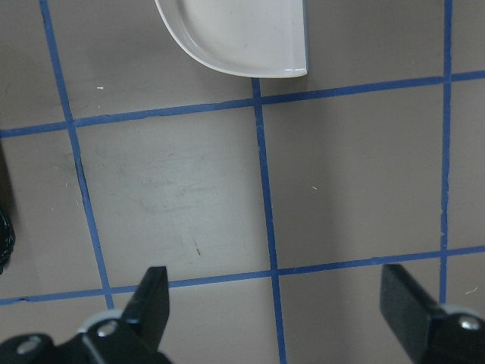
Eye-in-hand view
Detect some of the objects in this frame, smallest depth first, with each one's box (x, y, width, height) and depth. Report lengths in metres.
white plastic tray: [155, 0, 153, 77], 0.428 m
black plastic object: [0, 208, 15, 67], 0.471 m

